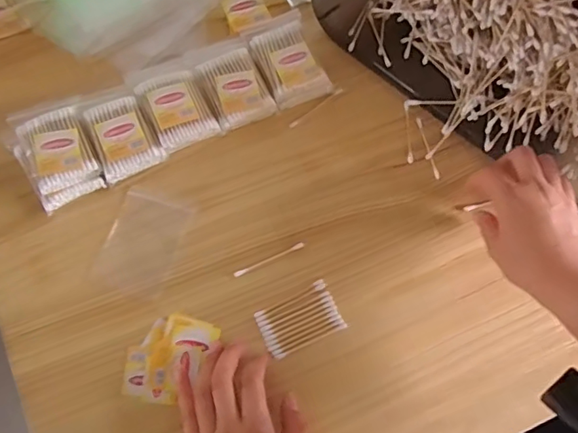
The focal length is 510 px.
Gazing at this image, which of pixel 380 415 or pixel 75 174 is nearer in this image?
pixel 380 415

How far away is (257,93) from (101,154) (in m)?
0.159

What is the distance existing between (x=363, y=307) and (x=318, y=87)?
22.4 centimetres

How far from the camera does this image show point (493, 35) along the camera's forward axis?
50.0 cm

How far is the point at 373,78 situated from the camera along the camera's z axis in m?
0.549

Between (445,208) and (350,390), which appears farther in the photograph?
(445,208)

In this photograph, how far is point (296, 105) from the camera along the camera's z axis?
1.754 ft

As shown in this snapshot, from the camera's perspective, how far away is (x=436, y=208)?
50.0 cm

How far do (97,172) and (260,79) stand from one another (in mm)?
180

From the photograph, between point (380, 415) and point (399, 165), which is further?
point (399, 165)

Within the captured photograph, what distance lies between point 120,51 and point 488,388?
49.7 centimetres

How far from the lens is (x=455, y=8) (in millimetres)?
499

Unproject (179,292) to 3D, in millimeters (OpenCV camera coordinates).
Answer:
(-101, 71, 470)

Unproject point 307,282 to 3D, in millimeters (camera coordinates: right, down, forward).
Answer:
(18, 62, 473)

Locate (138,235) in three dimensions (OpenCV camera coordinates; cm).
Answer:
(-14.2, 1.9, 48.7)

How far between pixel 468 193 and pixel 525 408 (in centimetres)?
20.4

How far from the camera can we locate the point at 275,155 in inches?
20.39

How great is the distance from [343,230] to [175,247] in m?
0.161

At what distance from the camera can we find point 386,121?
536 mm

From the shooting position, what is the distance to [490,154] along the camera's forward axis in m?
0.513

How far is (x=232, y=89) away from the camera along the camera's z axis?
1.677 feet
